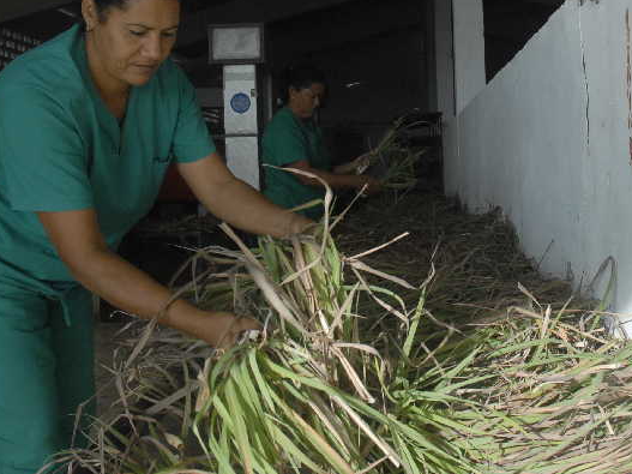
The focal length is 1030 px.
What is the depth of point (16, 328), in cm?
206.4
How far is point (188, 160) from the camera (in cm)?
234.0
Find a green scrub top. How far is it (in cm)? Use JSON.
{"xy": [59, 162], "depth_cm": 194.7}
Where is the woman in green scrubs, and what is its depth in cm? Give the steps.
Position in the image: (304, 149)
Opposite edges: (292, 70), (316, 219)
Size in pixels = √((316 − 292)² + (219 − 70)²) = 151 px
True size ≈ 58.7 cm
Depth = focal length × true size / size in pixels = 1030 × 58.7 / 151 = 400.4 cm
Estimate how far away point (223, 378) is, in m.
1.677
